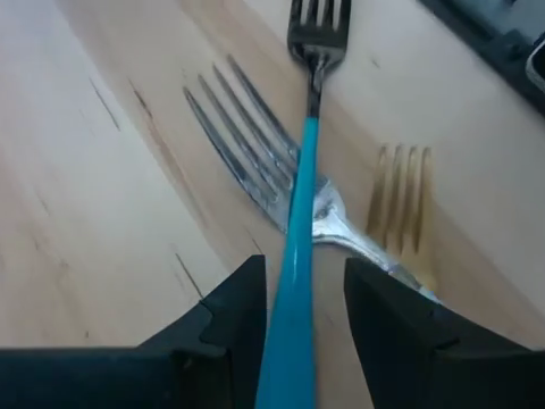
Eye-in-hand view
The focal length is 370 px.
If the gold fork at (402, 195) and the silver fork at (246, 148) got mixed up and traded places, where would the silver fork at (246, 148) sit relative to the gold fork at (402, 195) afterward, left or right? Right
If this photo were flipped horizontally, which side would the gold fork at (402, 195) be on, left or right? Left
